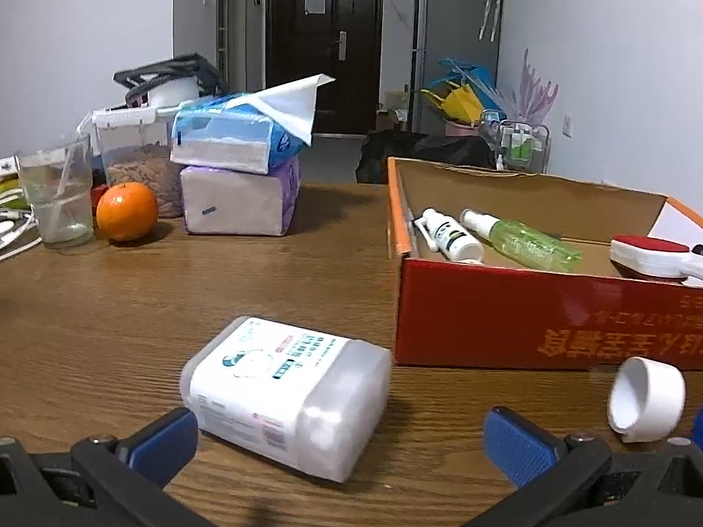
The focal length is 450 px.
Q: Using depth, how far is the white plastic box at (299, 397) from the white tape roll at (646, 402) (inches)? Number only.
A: 6.7
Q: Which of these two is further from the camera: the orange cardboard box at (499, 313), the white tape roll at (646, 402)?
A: orange cardboard box
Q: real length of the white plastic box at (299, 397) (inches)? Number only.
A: 3.6
